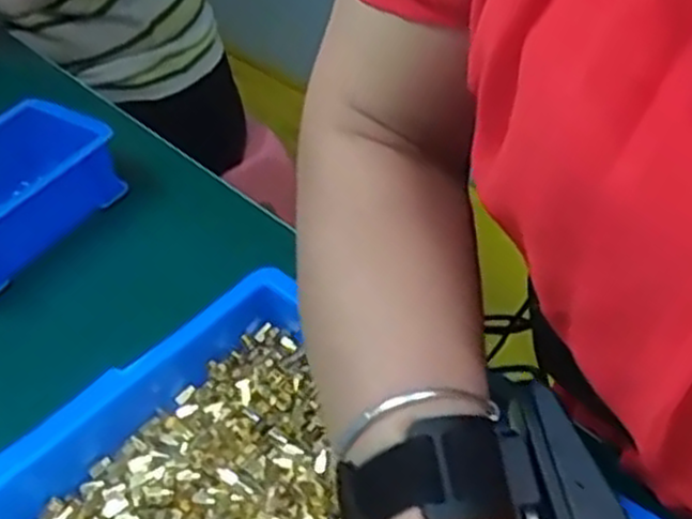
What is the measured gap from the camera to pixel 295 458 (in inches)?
16.05

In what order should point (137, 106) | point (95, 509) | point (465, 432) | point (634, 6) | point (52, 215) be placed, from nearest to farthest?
point (634, 6)
point (465, 432)
point (95, 509)
point (52, 215)
point (137, 106)

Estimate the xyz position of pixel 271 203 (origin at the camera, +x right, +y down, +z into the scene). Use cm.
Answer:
(-11.0, -8.1, 122.7)

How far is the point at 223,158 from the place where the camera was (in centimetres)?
114.5

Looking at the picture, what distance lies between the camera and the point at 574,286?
0.693ft

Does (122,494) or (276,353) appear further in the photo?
(276,353)

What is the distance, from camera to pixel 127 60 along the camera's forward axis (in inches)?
39.09

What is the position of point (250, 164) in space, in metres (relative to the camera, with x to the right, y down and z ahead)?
(-0.139, -0.139, 1.223)

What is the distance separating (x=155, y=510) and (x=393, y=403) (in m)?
0.18

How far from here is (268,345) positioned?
46.7cm

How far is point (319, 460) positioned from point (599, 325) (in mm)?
218

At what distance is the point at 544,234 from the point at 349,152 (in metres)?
0.11

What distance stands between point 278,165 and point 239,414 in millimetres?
854

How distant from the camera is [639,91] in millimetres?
167

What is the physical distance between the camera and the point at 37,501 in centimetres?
41.4

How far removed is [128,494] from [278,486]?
76 millimetres

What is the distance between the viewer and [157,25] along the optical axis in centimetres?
101.5

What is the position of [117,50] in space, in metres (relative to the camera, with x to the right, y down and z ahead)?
(-0.269, -0.245, 0.991)

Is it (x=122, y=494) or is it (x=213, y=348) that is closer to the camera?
(x=122, y=494)

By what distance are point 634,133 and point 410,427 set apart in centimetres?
13.6

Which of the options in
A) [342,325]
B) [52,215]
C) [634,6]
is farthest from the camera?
[52,215]

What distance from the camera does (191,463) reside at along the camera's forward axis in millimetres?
416

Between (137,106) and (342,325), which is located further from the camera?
(137,106)
